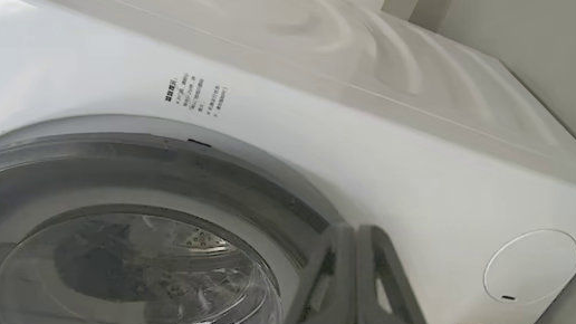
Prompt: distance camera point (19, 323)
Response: 58cm

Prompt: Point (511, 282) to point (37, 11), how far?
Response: 49cm

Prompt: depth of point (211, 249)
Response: 55cm

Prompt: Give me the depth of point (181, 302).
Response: 60cm

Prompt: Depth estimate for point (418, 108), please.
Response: 49cm

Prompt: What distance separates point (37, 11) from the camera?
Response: 40cm

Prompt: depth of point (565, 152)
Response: 54cm

